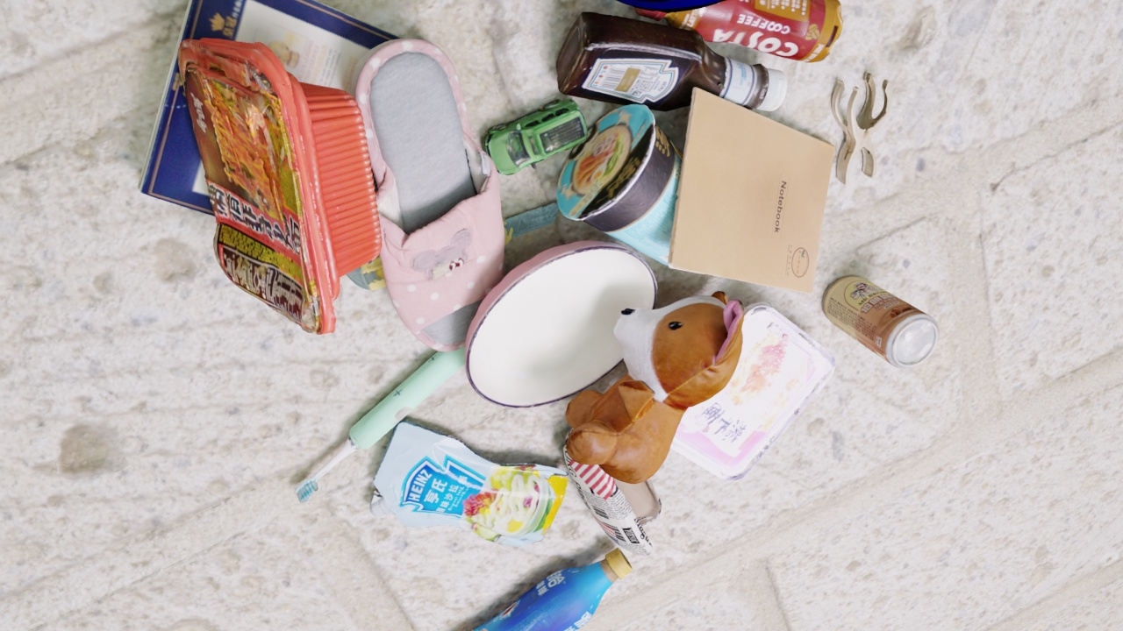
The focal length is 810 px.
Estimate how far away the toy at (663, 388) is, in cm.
73.7
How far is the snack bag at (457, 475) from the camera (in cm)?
80.8
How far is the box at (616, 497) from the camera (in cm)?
82.8
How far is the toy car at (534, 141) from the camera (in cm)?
68.5
